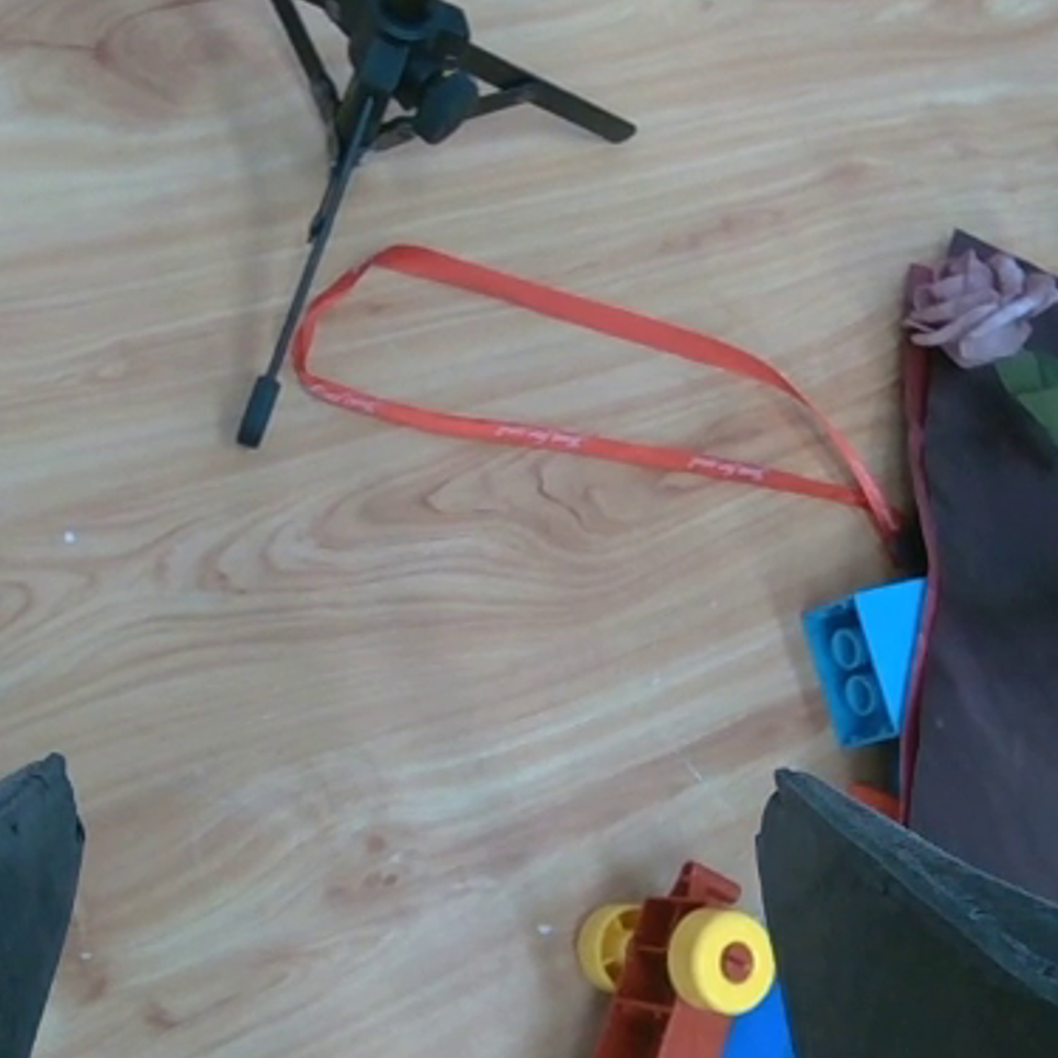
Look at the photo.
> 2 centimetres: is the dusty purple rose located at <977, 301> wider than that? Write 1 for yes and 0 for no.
1
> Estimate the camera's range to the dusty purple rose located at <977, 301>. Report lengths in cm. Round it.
43 centimetres.
